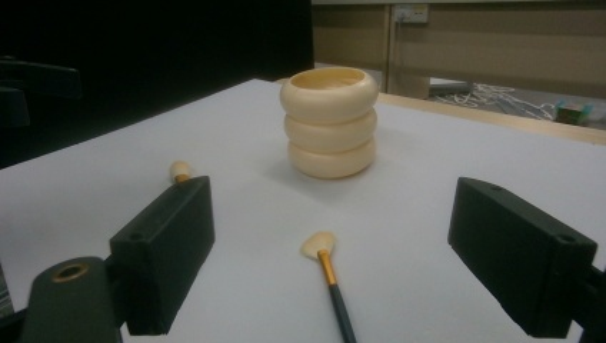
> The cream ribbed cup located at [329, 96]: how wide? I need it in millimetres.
About 96mm across.
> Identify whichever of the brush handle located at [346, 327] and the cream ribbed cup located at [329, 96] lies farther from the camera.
The cream ribbed cup is further.
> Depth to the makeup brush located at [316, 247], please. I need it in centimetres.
Close to 25.2cm.
